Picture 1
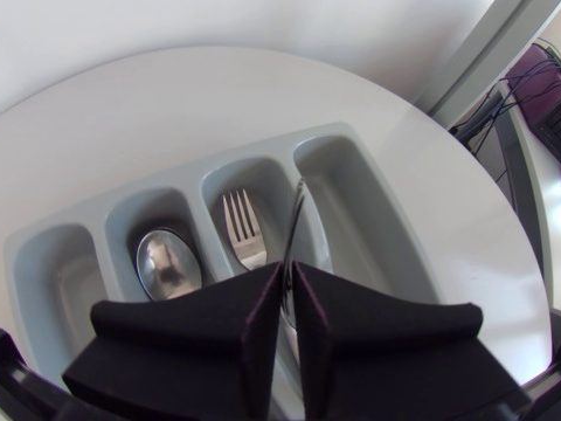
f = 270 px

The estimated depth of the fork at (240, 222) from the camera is 0.19 meters.
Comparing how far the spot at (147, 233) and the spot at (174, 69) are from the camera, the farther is the spot at (174, 69).
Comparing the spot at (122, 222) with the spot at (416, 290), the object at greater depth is the spot at (416, 290).
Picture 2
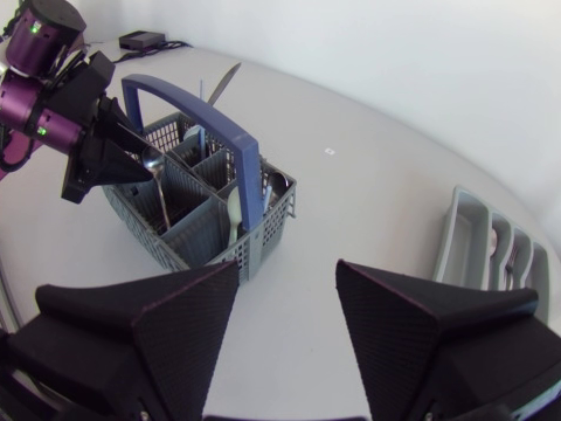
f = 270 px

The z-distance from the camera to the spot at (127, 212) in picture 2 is 0.27 meters.
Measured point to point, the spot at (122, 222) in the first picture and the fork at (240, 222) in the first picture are 0.08 meters apart.
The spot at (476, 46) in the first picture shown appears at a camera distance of 0.23 meters.
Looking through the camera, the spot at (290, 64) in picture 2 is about 0.73 meters away.
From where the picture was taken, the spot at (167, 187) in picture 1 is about 0.15 meters away.
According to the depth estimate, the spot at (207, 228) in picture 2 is 0.28 meters from the camera.
